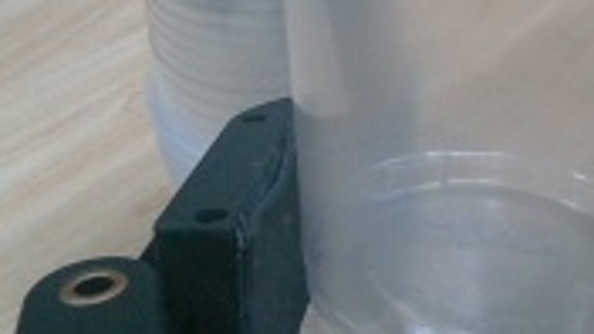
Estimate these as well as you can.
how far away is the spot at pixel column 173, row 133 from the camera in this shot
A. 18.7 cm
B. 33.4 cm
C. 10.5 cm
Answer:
A
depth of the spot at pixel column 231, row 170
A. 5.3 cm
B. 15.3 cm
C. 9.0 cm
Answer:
C
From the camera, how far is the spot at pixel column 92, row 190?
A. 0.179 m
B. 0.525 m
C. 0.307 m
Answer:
C
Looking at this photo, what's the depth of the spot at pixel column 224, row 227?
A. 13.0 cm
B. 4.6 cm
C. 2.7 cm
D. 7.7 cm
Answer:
D
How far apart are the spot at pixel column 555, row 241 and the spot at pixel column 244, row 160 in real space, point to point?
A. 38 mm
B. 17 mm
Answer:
A
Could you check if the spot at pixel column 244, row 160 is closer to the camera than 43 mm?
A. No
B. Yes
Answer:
A
